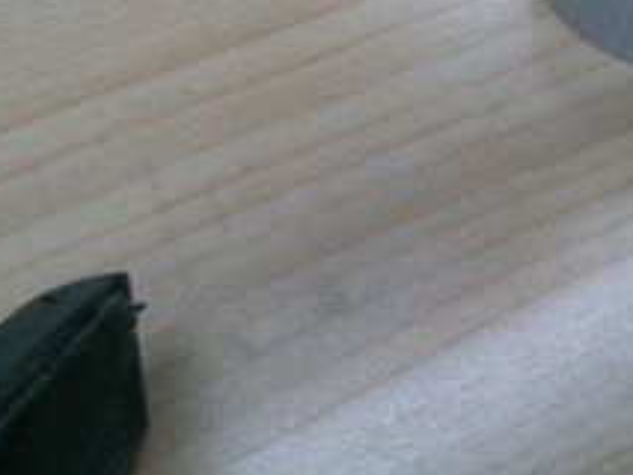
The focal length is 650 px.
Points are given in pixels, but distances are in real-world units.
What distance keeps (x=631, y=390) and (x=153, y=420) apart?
0.073m

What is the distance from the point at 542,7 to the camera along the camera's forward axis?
0.436ft

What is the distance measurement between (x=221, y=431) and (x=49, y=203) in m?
0.054

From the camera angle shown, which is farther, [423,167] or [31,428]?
[423,167]

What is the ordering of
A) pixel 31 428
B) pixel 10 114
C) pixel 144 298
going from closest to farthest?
1. pixel 31 428
2. pixel 144 298
3. pixel 10 114

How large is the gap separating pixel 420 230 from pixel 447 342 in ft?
0.068

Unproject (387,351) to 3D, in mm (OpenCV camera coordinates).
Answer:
(11, 18, 101)

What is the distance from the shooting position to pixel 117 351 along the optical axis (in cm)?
8.2

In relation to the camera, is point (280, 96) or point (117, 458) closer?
point (117, 458)

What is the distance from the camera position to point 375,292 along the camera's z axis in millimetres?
106

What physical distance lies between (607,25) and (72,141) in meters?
0.104

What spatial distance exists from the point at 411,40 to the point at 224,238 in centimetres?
5.7

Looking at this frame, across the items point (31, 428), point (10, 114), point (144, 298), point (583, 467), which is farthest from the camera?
point (10, 114)

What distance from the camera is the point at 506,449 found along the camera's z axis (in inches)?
3.59

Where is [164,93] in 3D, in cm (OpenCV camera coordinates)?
(-2.9, -2.8, 13.0)

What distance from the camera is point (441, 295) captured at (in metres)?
0.104

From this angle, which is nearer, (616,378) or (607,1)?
(616,378)

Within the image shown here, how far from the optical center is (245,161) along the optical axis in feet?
0.396

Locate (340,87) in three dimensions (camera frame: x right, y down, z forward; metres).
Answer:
(0.005, -0.029, 0.127)

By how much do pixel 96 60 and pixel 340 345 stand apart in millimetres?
79

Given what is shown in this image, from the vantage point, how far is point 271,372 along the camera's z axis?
3.97 inches

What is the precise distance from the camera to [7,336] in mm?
70

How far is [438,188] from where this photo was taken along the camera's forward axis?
114 millimetres
